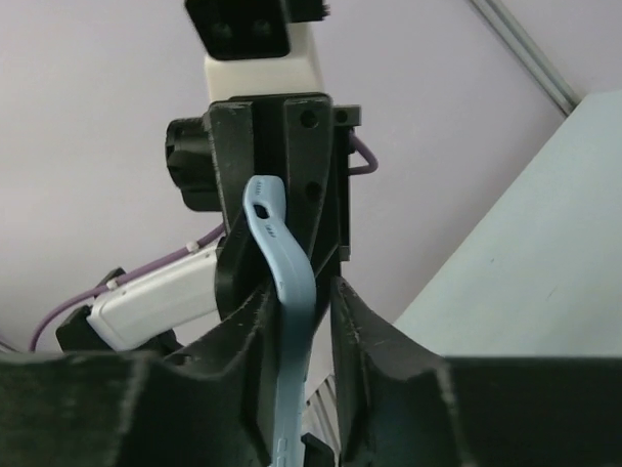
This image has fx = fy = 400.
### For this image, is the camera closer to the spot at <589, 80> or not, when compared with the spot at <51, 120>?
no

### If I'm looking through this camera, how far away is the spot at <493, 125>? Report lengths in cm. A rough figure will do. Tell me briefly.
Roughly 79 cm from the viewpoint.

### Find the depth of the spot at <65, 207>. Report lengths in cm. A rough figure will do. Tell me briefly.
About 65 cm from the camera.

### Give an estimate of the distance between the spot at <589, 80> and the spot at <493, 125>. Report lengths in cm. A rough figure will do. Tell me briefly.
roughly 17 cm

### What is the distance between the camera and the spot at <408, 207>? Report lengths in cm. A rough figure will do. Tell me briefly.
Its depth is about 79 cm.

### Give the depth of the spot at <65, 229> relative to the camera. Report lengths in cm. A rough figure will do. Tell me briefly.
Looks like 65 cm.

